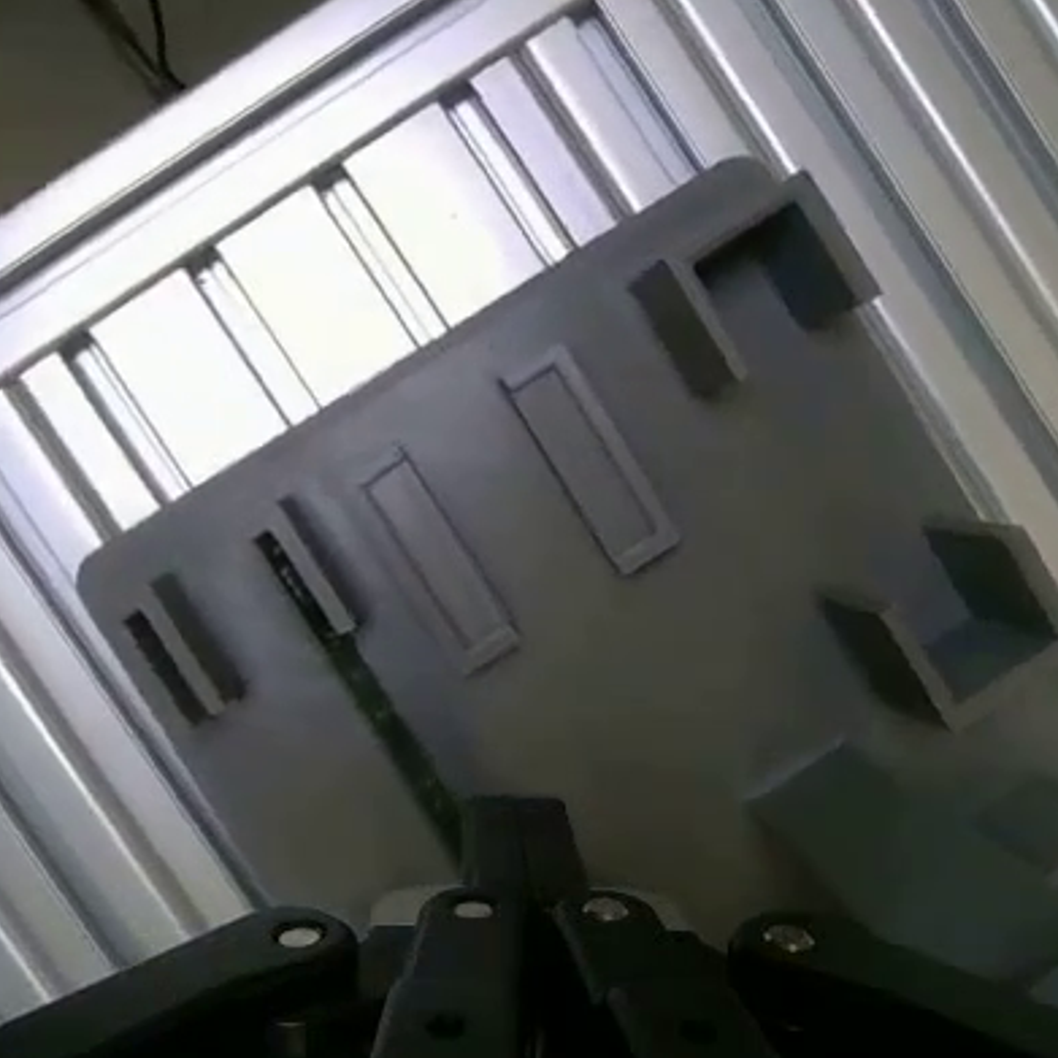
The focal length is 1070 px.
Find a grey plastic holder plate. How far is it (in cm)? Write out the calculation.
Location: (588, 529)
Endpoints: (258, 888), (950, 480)
Size in pixels = sqrt((950 - 258)^2 + (888 - 480)^2) = 803 px
Real size ≈ 20.7 cm
Depth = focal length * real size / size in pixels = 1070 * 20.7 / 803 = 27.6 cm
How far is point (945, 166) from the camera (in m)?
0.282
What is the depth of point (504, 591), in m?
0.270
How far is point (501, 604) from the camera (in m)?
0.269
